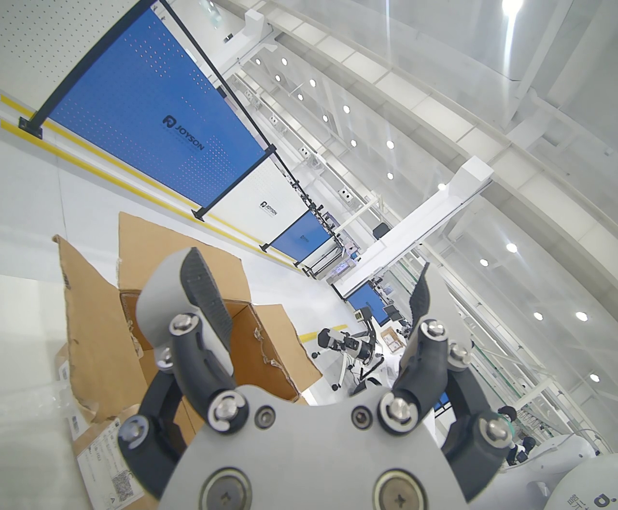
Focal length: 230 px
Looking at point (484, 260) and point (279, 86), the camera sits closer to point (484, 260).
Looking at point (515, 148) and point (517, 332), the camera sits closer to point (515, 148).
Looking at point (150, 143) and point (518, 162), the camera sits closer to point (150, 143).
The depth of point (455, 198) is 7.19m.
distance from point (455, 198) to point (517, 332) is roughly 5.82m
